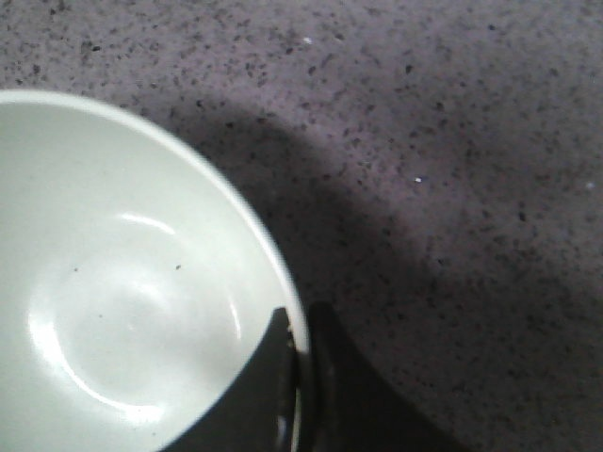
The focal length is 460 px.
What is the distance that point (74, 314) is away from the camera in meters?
0.154

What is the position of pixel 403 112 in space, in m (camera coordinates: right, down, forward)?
(0.036, -0.035, 0.159)

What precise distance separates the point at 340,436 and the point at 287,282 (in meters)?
0.047

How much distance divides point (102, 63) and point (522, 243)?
0.162 metres

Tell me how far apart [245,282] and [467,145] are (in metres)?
0.087

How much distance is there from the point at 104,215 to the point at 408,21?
0.119 metres

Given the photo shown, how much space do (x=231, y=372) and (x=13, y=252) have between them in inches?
3.07

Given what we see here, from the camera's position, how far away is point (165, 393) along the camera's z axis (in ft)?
0.498

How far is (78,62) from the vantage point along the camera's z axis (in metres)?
0.174

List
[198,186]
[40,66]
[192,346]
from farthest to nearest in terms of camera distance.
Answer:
[40,66]
[192,346]
[198,186]

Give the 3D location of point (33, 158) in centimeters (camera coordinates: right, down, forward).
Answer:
(-7.4, -1.6, 13.0)

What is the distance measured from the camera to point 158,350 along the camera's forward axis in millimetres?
152

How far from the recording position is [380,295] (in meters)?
0.161

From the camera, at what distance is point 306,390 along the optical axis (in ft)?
0.313

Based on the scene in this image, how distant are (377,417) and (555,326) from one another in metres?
0.113

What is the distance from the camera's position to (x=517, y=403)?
156 millimetres

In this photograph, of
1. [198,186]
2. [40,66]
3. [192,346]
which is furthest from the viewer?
[40,66]

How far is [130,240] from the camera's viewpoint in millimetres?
149

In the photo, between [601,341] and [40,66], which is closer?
[601,341]

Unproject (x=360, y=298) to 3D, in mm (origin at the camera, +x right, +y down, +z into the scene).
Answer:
(22, 29, 162)

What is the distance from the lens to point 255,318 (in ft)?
0.451

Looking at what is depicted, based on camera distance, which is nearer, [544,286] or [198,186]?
[198,186]
